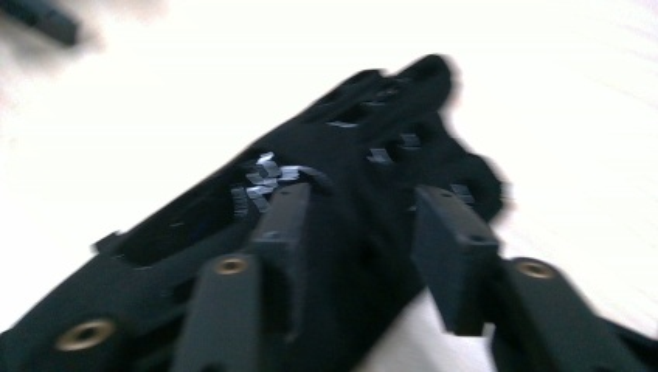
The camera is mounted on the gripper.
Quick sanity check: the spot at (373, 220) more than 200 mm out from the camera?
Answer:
nope
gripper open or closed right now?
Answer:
The gripper is open, with a clear gap between its two fingers.
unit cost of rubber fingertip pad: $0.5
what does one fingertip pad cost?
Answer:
$0.5
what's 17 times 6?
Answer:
17 times 6 is 102.
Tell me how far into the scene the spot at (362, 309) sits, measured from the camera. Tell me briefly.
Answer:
It's roughly 118 mm from the lens.
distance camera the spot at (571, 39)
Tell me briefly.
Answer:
Looks like 193 mm.
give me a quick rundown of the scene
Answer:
A dark fabric item that looks like a glove, with a light grey printed mark, lies on a bright white surface. Two black gripper fingers with brass-coloured fasteners reach in from the bottom. Part of another dark object shows, blurred, in the top left corner.
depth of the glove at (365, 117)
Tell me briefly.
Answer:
149 mm.
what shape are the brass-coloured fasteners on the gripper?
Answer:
round, ring-like
